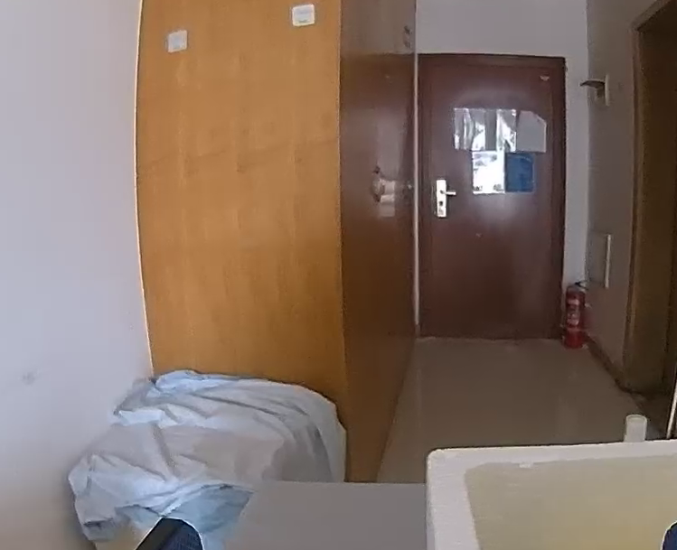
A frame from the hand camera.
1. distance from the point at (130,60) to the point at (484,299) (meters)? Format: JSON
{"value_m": 3.00}
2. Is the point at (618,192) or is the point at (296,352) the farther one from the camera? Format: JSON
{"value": "point at (618,192)"}
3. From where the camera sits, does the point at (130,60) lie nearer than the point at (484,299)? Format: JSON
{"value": true}
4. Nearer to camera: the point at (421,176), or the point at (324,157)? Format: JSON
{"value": "point at (324,157)"}
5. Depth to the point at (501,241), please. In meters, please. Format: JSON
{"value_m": 3.75}
